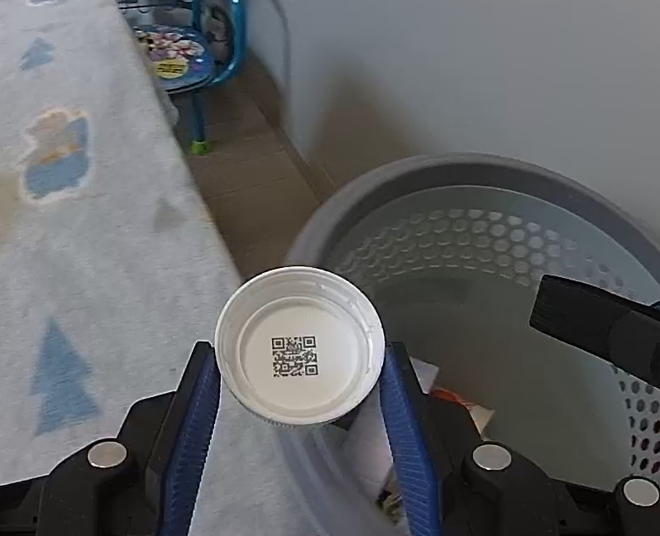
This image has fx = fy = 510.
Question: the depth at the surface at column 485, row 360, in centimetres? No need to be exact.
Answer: 41 centimetres.

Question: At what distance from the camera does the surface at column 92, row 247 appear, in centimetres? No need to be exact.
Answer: 25 centimetres.

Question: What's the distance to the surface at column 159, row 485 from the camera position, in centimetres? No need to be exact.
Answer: 7 centimetres.

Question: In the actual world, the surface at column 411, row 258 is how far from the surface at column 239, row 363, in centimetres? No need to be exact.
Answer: 23 centimetres.

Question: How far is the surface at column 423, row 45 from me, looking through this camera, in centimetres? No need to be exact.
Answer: 53 centimetres.

